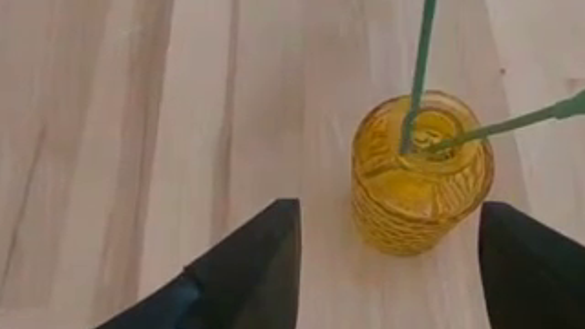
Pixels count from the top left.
Q1. Can you tell me which is farther away, point (108, 53) or point (130, 298)?
[A] point (130, 298)
[B] point (108, 53)
A1. B

Q2. How much depth separates point (169, 297) from point (298, 8)?
[A] 14.2 inches
[B] 30.4 inches
A2. A

Q3. how far away is point (514, 158) from the camera in this shot
[A] 14.9 inches
[B] 31.2 inches
[C] 21.6 inches
[D] 45.1 inches
A3. A

Q4. Quick one: point (468, 194) or point (53, 42), which is farther out from the camera?
[A] point (53, 42)
[B] point (468, 194)
A4. A

Q5. How far are point (514, 158) and point (468, 194) from each other?
[A] 4.8 inches
[B] 9.4 inches
A5. A

